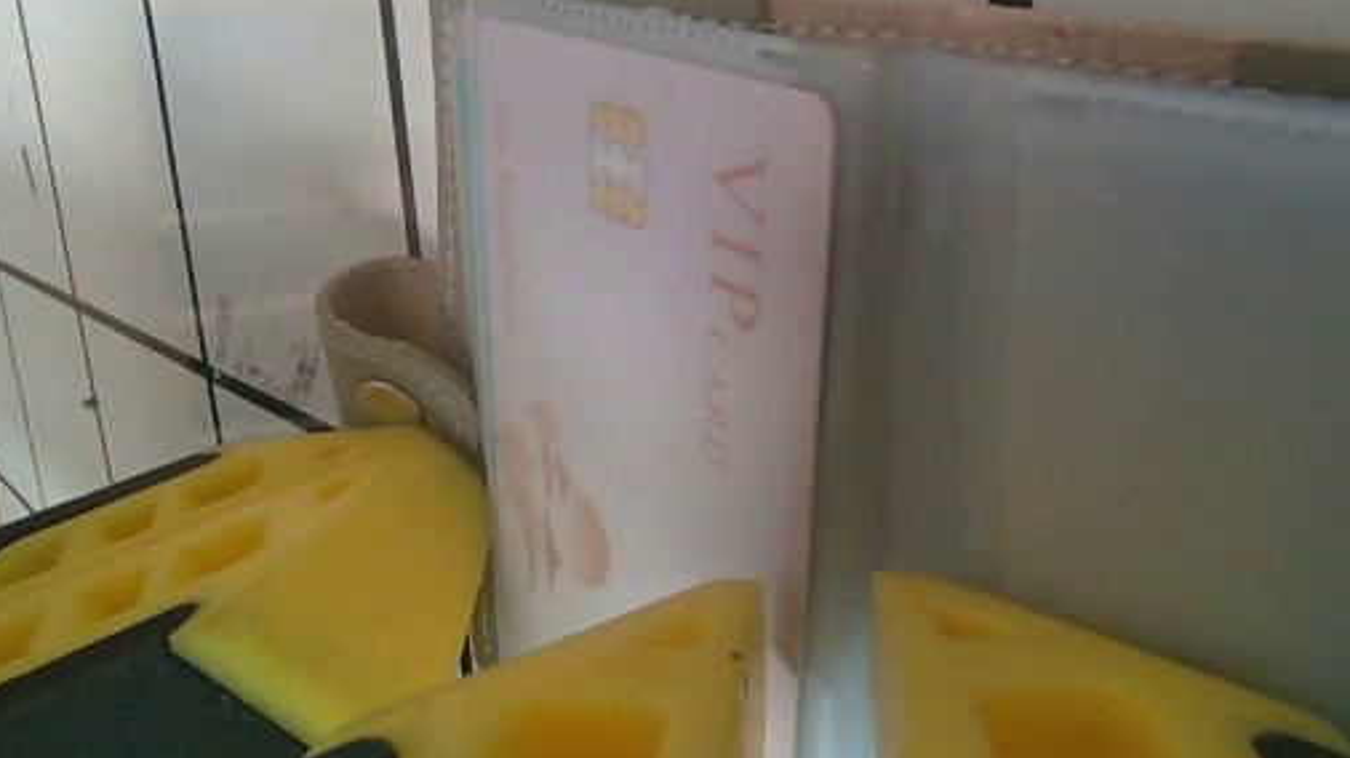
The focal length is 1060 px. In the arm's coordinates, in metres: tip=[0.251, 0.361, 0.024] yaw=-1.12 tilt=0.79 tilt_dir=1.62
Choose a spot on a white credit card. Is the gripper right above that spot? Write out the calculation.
White credit card: at (652, 190)
Where the gripper would land: (820, 629)
Offset right in the picture ≈ -0.016 m
Offset up in the picture ≈ 0.038 m
Picture right, in the arm's axes = (cos(yaw), sin(yaw)) = (cos(-1.12), sin(-1.12)) = (0.436, -0.900)
Picture up, in the arm's axes = (-sin(yaw), cos(yaw)) = (0.900, 0.436)
Move = offset right × picture right + offset up × picture up = -0.016 × (0.436, -0.900) + 0.038 × (0.900, 0.436) = (0.027, 0.031) m
Target = tip + move = (0.251, 0.361) + (0.027, 0.031) = (0.278, 0.392) m
Distance to move = √(0.027² + 0.031²) = 0.041 m
Lined up (within 0.02 m)? 0.041 ≥ 0.02, so no
